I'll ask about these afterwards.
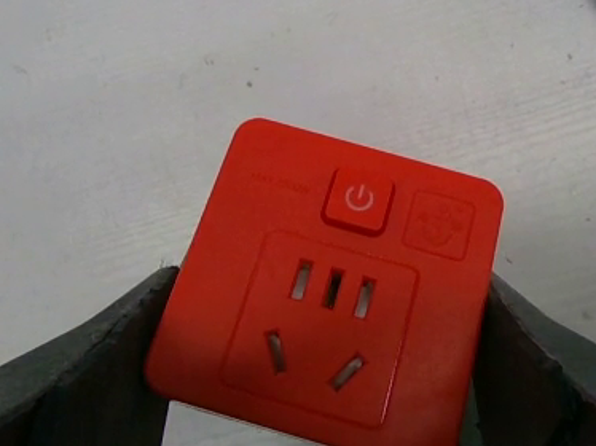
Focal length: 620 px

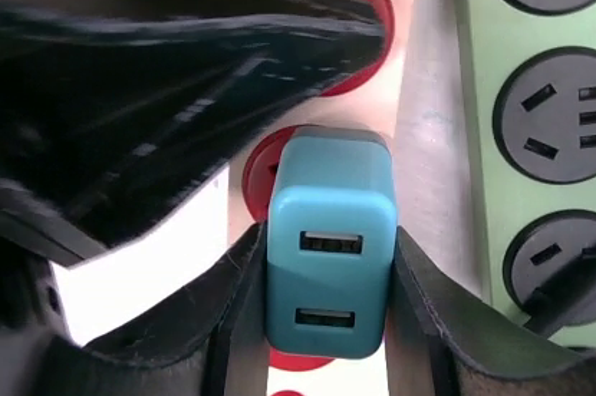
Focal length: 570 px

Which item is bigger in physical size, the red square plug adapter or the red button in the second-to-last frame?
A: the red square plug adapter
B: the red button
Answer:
A
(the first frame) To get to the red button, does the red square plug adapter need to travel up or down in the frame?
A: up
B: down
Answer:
A
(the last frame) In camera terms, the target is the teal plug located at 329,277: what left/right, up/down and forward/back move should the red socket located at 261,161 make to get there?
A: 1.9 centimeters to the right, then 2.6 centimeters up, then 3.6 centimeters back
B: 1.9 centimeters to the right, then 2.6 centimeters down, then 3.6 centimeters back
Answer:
B
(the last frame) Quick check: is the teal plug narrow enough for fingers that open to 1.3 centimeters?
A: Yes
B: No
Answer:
B
